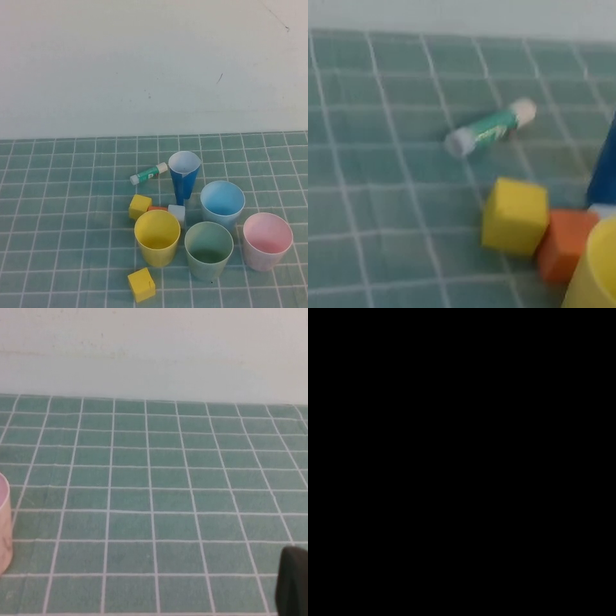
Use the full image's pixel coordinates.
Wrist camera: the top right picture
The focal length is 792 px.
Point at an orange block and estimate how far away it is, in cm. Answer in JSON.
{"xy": [564, 244], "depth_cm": 51.0}
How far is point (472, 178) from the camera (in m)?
0.590
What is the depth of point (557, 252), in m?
0.509
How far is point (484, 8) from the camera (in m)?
0.701
